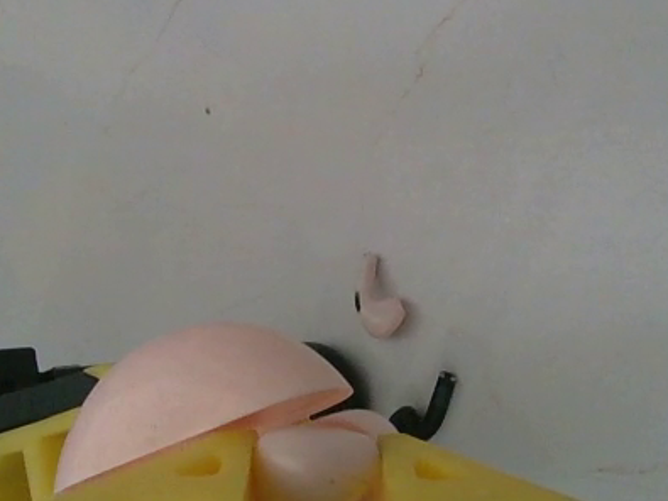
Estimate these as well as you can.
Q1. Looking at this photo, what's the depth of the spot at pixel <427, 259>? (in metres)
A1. It's roughly 0.244 m from the lens.

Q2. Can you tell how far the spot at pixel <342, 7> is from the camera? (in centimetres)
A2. Estimated at 27.7 cm.

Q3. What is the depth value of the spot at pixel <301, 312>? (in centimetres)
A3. It's roughly 27.6 cm from the lens.

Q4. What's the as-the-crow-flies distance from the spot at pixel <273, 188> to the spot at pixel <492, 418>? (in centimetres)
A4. Roughly 13.3 cm.

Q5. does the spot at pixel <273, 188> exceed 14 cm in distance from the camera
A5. yes

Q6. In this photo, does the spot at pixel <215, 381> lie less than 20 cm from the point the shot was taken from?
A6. yes

